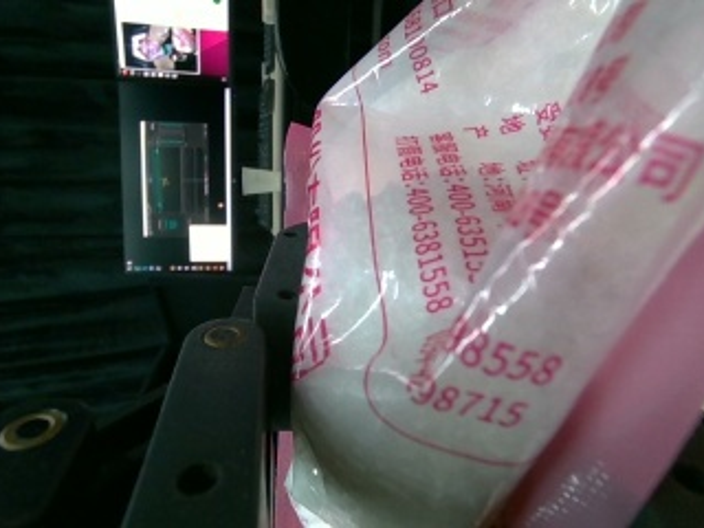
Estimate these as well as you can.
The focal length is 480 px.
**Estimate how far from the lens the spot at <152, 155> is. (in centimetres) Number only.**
193.8

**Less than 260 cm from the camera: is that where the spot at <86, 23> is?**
Yes.

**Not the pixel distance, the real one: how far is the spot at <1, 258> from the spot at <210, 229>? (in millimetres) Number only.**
1024

